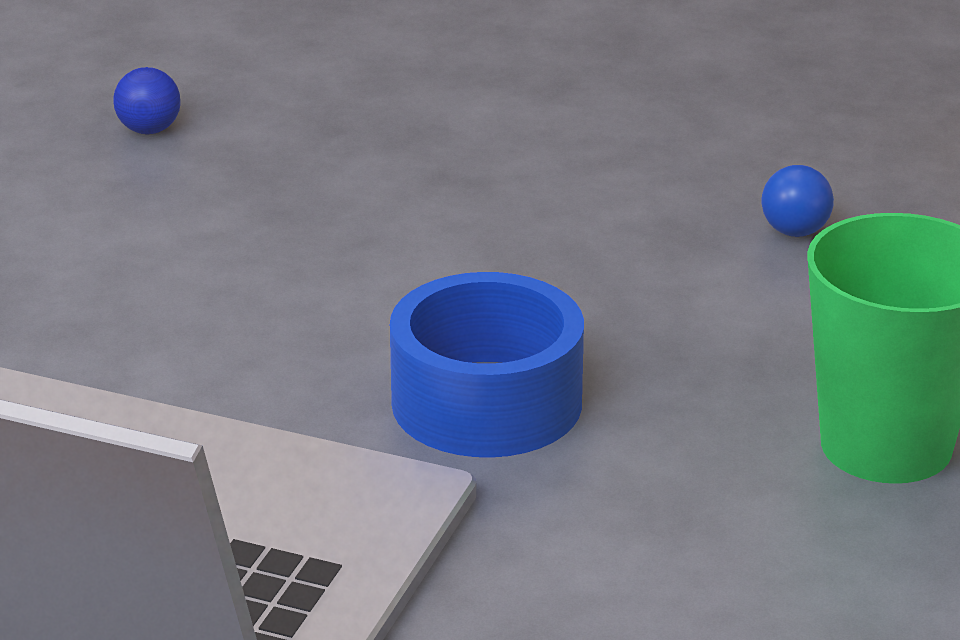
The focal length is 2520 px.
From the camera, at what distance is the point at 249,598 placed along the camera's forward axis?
111.3 centimetres

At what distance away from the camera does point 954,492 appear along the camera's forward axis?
3.940 ft

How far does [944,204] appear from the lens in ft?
4.719

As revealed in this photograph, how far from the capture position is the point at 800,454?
4.028 ft

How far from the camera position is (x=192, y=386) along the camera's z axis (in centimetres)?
127.9

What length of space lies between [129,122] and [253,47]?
0.146m

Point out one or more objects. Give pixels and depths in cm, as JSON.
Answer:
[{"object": "ball", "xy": [146, 100], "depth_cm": 148.6}, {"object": "cup", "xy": [887, 350], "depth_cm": 115.7}]

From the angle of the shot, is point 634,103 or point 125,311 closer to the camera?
point 125,311

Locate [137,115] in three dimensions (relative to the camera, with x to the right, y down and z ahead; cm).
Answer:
(-20.2, -12.1, 148.9)

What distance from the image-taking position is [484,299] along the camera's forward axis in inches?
50.33

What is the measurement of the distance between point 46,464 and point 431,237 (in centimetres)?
52.4

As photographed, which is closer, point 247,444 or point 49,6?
point 247,444

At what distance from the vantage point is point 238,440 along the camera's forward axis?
121.7 cm

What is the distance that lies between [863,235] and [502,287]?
18.4cm

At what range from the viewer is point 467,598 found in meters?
1.132

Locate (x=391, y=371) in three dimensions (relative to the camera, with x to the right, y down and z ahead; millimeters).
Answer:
(-44, 26, 1249)

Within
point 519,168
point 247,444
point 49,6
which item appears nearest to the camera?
point 247,444

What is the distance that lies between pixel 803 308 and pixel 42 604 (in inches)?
20.05
